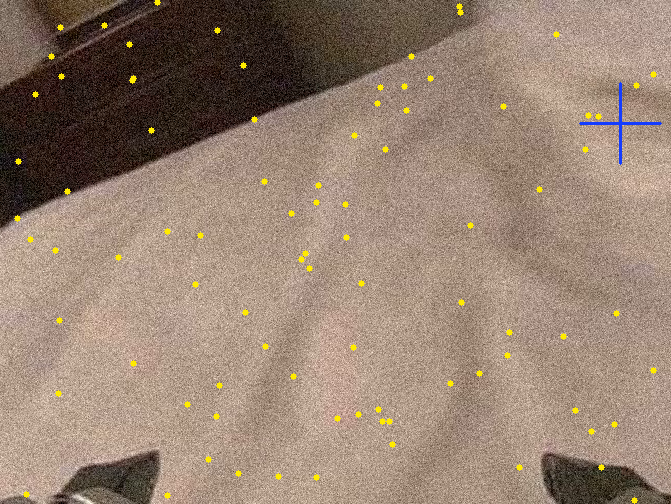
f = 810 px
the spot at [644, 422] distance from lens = 38.8 cm
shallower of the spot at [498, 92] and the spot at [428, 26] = the spot at [498, 92]
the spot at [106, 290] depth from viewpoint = 90.7 cm
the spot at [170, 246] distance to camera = 94.6 cm
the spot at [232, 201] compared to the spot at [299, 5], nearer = the spot at [232, 201]
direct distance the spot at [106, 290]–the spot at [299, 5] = 253.1 cm
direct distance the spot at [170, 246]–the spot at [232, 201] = 10.2 cm
